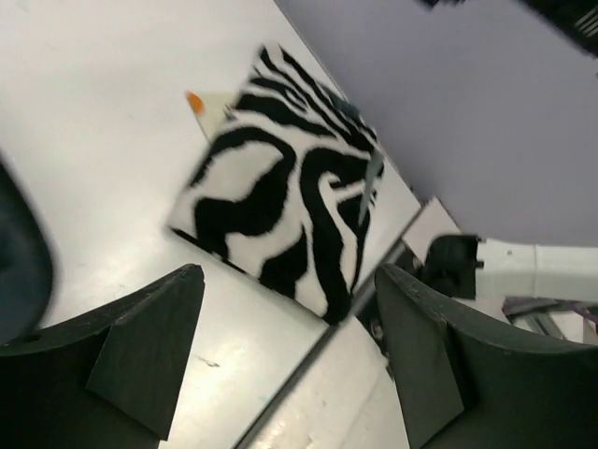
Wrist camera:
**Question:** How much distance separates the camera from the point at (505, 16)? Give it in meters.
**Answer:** That's 0.566 m.

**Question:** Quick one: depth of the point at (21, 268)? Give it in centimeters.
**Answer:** 21.8 cm.

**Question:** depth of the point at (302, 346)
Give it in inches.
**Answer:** Roughly 17.1 in.

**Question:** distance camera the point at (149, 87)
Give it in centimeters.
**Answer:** 44.6 cm.

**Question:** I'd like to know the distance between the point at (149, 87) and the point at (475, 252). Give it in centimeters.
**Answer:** My estimate is 45.3 cm.

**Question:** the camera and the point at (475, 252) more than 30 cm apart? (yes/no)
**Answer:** Yes

